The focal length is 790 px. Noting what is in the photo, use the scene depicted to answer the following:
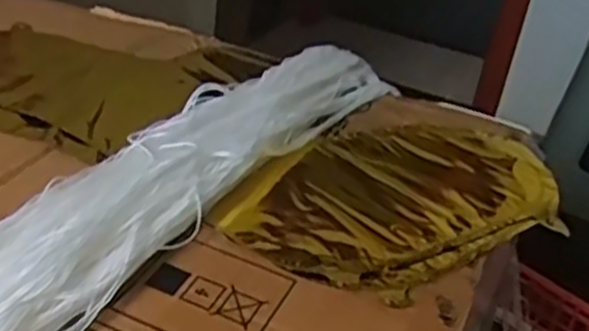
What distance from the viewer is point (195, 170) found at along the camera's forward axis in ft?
1.338

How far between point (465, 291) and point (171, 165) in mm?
161

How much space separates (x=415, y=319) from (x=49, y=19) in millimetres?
413

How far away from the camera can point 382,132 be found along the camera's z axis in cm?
53.1

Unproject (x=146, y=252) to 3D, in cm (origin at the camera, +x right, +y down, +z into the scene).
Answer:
(-6.8, 4.0, 35.9)

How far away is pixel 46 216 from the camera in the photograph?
1.151 feet

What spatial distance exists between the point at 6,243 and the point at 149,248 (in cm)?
6.4

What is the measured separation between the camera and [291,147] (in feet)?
1.534

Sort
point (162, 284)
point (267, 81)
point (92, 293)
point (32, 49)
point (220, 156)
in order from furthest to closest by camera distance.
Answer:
point (32, 49), point (267, 81), point (220, 156), point (162, 284), point (92, 293)

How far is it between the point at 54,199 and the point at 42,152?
8.4 centimetres

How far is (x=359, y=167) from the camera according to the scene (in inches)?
19.19

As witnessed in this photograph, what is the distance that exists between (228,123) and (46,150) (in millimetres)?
104

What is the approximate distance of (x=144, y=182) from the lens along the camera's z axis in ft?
1.269

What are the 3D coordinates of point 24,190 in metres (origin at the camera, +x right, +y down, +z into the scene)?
(-0.139, 0.013, 0.399)

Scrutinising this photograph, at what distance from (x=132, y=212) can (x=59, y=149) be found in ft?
0.303

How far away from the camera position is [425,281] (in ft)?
1.294

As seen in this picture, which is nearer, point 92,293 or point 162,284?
point 92,293

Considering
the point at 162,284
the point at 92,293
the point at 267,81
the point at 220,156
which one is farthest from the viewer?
the point at 267,81

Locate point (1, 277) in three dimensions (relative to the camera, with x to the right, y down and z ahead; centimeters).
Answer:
(-11.9, 4.6, 31.4)

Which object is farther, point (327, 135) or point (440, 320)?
point (327, 135)

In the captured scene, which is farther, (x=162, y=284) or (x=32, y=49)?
(x=32, y=49)

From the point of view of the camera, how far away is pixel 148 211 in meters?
0.379

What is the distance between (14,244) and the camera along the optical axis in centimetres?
33.1
